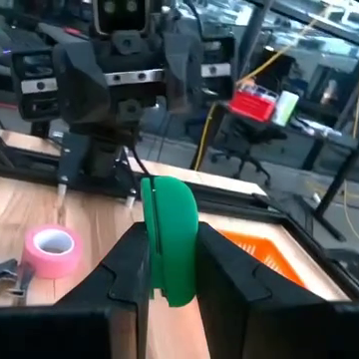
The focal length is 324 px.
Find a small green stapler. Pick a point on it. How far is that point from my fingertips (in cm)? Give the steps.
Where the fingertips would meet: pixel (175, 234), depth ≈ 10.9 cm
Small green stapler: pixel (171, 240), depth ≈ 9.3 cm
Forward = object depth - fingertip depth = 9.3 - 10.9 = -1.6 cm
Right of the fingertips ≈ -0.3 cm
Down from the fingertips ≈ -0.1 cm
Straight-line distance = √(forward² + right² + down²) = √((-1.6)² + (-0.3)² + (-0.1)²) = 1.6 cm
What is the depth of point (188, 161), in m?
3.341
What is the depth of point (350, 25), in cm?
347.4
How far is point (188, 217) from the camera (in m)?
0.094
